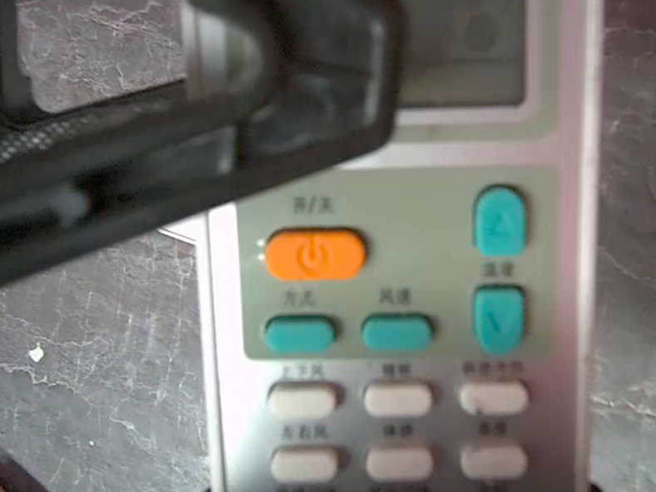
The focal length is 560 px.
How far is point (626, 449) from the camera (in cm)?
19.2
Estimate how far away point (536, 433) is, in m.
0.08
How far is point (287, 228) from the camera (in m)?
0.08
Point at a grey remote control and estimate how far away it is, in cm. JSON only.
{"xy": [404, 280], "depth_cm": 7.7}
